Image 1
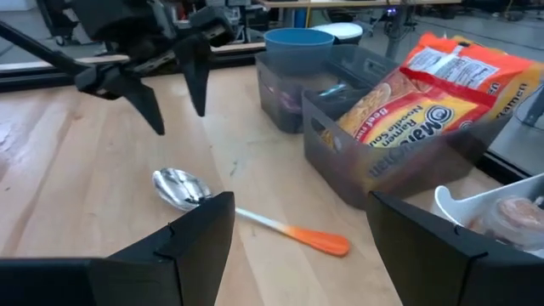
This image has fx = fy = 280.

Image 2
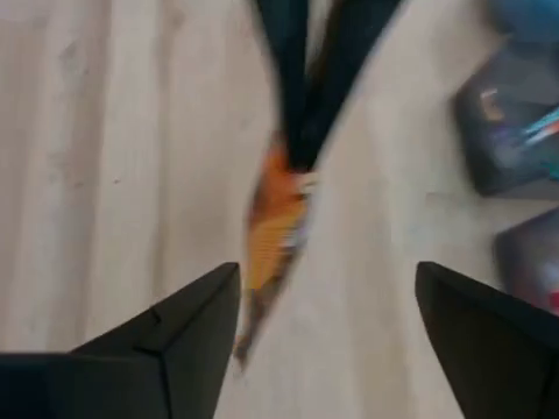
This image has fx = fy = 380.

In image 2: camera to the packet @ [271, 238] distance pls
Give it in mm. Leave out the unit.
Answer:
135
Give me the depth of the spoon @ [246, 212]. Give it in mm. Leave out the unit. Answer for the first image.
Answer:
269
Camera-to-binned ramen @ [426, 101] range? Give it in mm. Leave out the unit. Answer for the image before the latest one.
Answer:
277
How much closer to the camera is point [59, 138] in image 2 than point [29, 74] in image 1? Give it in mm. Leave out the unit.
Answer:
253
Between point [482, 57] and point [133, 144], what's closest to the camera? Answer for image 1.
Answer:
point [482, 57]
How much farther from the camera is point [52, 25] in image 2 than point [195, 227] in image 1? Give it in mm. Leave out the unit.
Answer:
230
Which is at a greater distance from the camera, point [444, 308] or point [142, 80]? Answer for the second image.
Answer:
point [142, 80]
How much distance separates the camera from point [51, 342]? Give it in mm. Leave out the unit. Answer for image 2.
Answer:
238
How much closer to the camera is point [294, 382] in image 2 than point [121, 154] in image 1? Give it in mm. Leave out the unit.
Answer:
83
